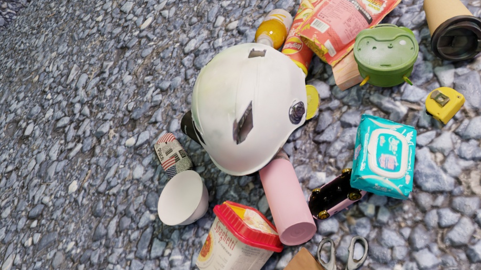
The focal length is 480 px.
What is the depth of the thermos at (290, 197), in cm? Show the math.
Opposite edges: (271, 160), (302, 243)
True size parallel to the image plane ≈ 16.2 cm
Size in pixels = √((302 - 271)² + (243 - 160)²) = 89 px
Depth = focal length × true size / size in pixels = 480 × 16.2 / 89 = 87.4 cm
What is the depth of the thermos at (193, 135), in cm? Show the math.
Opposite edges: (183, 115), (253, 176)
True size parallel to the image plane ≈ 20.0 cm
Size in pixels = √((253 - 183)² + (176 - 115)²) = 93 px
Depth = focal length × true size / size in pixels = 480 × 20.0 / 93 = 103.2 cm
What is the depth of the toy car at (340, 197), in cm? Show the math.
Opposite edges: (313, 217), (357, 188)
True size parallel to the image plane ≈ 8.9 cm
Size in pixels = √((357 - 313)² + (217 - 188)²) = 53 px
Depth = focal length × true size / size in pixels = 480 × 8.9 / 53 = 80.6 cm
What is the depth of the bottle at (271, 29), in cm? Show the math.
Opposite edges: (282, 8), (267, 44)
True size parallel to the image plane ≈ 8.7 cm
Size in pixels = √((282 - 267)² + (44 - 8)²) = 39 px
Depth = focal length × true size / size in pixels = 480 × 8.7 / 39 = 107.1 cm
